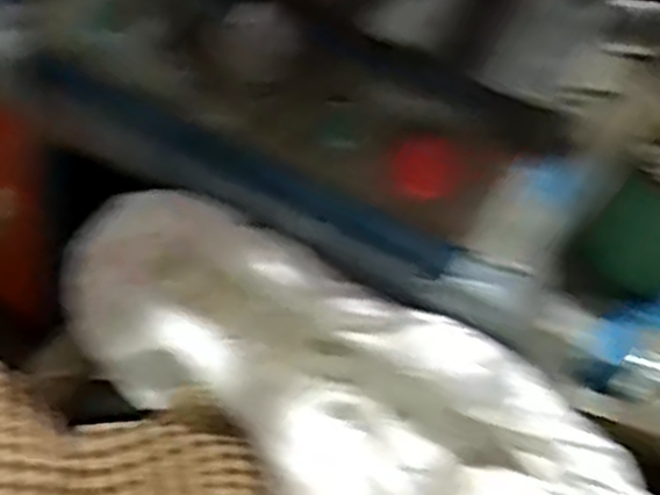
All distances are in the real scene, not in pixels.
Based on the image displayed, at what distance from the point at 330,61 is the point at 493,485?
1.014 feet

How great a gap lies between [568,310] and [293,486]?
0.725 feet

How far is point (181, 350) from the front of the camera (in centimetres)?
62.3

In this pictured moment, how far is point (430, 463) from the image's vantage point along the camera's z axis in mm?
600

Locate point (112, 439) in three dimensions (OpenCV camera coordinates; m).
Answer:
(-0.131, 0.116, 0.539)

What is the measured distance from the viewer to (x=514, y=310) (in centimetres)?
66.4

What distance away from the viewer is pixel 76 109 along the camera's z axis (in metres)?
0.711

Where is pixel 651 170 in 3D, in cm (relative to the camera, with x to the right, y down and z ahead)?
(18.9, -4.4, 61.5)

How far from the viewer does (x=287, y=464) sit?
59.7cm

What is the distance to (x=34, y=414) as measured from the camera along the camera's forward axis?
0.504m

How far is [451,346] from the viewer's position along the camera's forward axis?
674 millimetres

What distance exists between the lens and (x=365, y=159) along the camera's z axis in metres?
0.630

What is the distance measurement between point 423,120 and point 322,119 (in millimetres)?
64

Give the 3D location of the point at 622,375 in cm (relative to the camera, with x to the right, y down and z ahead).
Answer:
(18.7, 8.7, 64.9)

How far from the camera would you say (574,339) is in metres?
0.656
